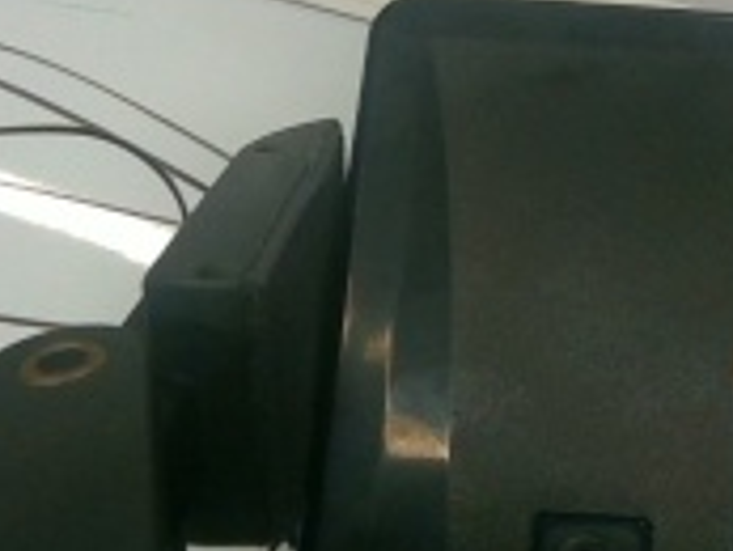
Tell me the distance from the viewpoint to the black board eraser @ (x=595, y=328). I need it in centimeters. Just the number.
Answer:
7.9
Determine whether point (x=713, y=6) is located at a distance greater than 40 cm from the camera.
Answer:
No.
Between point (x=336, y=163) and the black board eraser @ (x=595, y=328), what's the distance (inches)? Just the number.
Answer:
1.3
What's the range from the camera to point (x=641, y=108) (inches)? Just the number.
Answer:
3.4
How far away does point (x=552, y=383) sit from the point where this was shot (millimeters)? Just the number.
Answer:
77
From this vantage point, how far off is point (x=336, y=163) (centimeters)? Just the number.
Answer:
9.6
